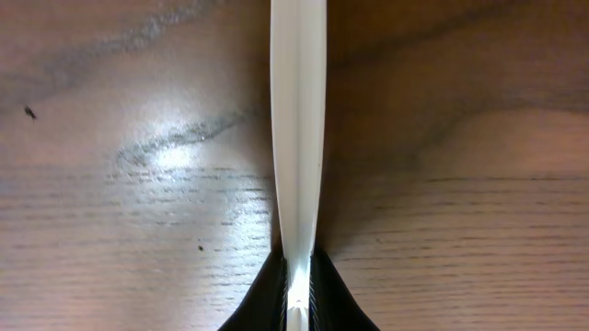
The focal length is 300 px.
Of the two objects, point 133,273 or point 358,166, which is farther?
point 133,273

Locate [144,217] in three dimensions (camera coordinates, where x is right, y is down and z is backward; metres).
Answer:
(-0.043, 0.016, -0.087)

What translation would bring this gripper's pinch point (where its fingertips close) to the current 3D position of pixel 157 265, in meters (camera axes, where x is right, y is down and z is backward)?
(-0.044, -0.002, -0.003)

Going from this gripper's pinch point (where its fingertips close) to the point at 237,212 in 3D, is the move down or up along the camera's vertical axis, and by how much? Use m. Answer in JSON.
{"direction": "up", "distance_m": 0.021}

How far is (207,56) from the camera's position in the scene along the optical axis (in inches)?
2.45

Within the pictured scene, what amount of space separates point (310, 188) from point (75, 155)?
0.061 metres

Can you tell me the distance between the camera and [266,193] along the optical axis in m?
0.080

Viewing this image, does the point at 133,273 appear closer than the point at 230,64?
No

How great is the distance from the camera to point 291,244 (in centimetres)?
8.8

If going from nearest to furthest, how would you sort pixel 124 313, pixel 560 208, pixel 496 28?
pixel 496 28 < pixel 560 208 < pixel 124 313

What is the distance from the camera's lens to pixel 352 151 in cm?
7.3

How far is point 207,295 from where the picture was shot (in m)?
0.105

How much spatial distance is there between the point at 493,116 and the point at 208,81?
0.065m

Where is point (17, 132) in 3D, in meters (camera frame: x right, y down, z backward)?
(-0.067, -0.008, -0.073)

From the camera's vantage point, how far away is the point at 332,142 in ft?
0.235

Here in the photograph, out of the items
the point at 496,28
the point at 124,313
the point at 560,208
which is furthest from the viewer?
the point at 124,313

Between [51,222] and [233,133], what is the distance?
0.213 feet

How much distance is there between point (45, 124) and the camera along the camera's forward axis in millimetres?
71

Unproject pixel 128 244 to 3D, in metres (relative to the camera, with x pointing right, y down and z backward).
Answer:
(-0.051, 0.025, -0.093)

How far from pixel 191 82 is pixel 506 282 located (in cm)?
11.5

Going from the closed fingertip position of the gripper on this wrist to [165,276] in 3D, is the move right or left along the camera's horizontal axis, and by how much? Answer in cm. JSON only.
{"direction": "left", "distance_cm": 4.3}

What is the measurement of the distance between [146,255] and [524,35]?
113 mm

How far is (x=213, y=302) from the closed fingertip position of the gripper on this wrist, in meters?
0.034

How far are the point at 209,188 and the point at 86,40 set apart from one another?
42 millimetres

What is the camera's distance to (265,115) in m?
0.068

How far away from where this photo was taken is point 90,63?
6.4cm

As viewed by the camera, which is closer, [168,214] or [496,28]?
[496,28]
